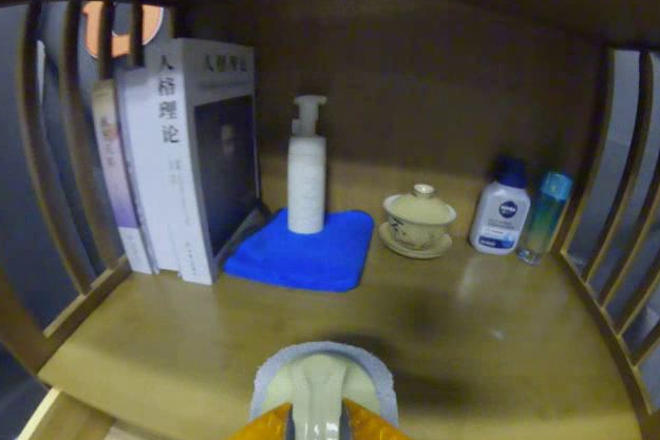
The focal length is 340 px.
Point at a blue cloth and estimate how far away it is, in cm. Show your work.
Position in the image: (305, 262)
Edge pixels: (237, 248), (367, 252)
Apparent size = sqrt((367 - 237)^2 + (252 - 248)^2) = 130 px
Real size: about 13.7 cm
Distance = focal length * real size / apparent size = 340 * 13.7 / 130 = 35.8 cm
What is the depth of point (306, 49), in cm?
30.9
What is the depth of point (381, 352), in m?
0.261
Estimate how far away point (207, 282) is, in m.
0.332
